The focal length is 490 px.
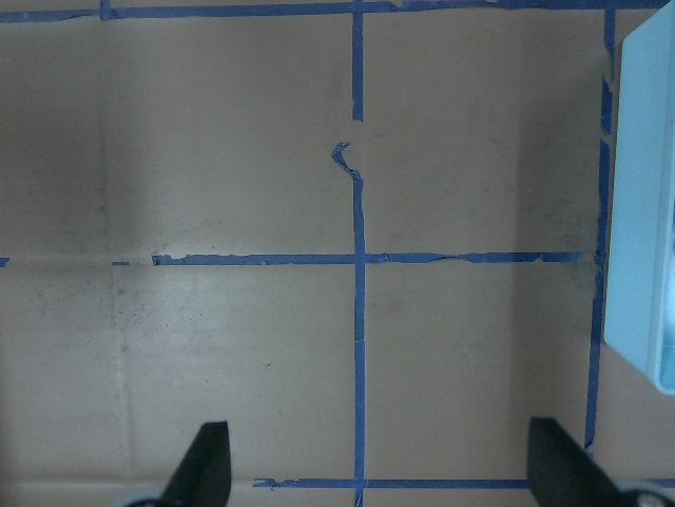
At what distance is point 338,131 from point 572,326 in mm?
305

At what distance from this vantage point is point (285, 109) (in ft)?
1.548

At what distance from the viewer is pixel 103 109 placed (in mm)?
476

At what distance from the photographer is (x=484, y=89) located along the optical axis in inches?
18.34

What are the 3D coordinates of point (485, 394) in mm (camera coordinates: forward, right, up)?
(502, 146, -148)

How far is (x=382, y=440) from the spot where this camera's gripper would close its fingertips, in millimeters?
379

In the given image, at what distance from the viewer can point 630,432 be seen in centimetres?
50.3

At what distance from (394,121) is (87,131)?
0.992 feet

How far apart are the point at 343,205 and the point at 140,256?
0.692 feet

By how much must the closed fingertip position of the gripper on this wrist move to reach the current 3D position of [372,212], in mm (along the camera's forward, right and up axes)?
(323, 18, 97)

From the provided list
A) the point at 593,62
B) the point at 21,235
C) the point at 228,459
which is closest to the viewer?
the point at 228,459

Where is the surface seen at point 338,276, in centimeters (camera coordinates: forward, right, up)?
(49.1, -0.6, -2.6)

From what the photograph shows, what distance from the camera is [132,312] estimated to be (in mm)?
500

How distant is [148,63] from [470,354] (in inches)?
16.88

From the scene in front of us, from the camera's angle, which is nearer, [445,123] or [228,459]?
[228,459]

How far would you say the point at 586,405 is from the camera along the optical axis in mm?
501

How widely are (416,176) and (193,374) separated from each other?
11.98 inches

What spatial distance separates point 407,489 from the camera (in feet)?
1.694

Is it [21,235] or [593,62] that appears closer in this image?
[593,62]

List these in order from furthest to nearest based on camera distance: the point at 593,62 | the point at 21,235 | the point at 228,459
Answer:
the point at 21,235
the point at 593,62
the point at 228,459

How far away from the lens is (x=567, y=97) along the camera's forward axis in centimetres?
46.5

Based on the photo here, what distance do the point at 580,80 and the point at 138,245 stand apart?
46.1 centimetres

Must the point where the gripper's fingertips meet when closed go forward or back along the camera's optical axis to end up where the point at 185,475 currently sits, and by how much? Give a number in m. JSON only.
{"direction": "back", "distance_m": 0.045}

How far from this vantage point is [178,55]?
0.468 meters

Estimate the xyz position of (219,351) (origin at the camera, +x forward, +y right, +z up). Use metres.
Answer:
(0.503, -0.128, -0.104)

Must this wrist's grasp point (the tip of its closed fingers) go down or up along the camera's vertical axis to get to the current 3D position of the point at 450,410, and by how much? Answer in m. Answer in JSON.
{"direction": "down", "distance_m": 0.106}
